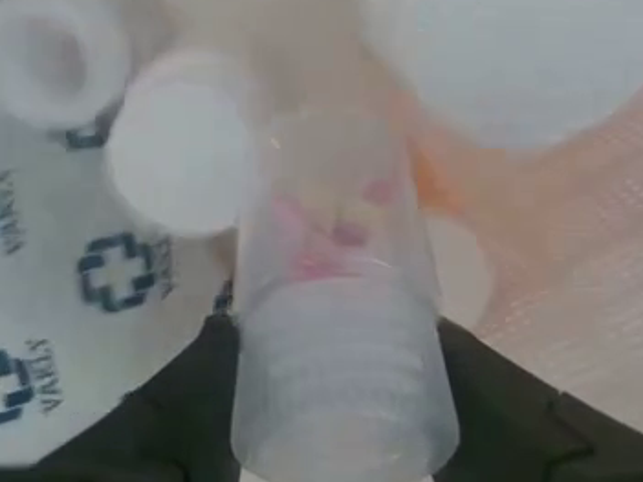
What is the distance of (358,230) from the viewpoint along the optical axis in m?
0.098

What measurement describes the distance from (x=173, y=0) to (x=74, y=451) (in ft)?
0.453

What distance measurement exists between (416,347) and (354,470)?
20 millimetres

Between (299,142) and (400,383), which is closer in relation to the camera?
(400,383)

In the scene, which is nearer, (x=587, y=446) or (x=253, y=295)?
(x=587, y=446)

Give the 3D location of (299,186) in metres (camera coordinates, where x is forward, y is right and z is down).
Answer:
(0.105, -0.004, -0.010)

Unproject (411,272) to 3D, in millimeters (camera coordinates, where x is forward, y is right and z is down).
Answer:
(95, 14, 5)

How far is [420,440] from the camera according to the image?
0.081 metres

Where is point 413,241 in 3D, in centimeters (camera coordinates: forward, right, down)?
(10.2, 1.5, 0.0)

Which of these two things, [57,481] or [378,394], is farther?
[378,394]

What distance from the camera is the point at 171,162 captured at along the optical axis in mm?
115

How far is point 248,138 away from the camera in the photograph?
4.54 inches

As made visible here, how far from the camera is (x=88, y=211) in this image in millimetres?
165

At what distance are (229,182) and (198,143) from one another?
1.0 cm

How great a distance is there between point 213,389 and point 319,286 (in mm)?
24

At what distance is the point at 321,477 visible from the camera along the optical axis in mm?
87

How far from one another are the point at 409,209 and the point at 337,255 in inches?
0.78

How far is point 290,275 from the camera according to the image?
0.092m

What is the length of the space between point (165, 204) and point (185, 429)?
6.5cm

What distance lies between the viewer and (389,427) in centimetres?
8.0

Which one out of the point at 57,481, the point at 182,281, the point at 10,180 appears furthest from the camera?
the point at 182,281

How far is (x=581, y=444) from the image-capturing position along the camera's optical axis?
2.52 inches

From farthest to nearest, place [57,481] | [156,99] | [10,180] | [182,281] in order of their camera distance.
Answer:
[182,281] > [10,180] > [156,99] > [57,481]
